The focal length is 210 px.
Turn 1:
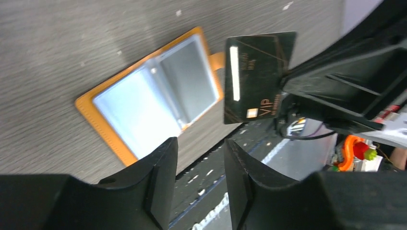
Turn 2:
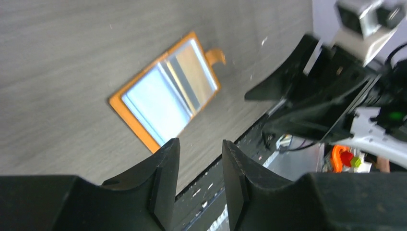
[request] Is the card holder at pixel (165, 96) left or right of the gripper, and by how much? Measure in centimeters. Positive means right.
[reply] -4.7
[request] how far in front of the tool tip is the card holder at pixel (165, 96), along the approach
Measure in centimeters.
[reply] 11.6
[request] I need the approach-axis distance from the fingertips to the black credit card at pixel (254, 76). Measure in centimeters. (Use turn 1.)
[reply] 4.8
